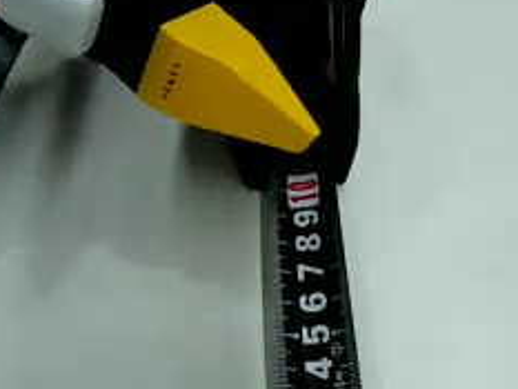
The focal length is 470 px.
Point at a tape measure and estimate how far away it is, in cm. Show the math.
Pixel: (314, 367)
Opposite edges: (269, 349), (355, 340)
Size in the image = sqrt((355 - 269)^2 + (349 - 340)^2) = 86 px
True size: about 2.3 cm
Depth = focal length * true size / size in the image = 470 * 2.3 / 86 = 12.6 cm
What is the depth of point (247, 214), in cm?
16.4
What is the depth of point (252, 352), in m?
0.142
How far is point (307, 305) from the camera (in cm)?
12.5
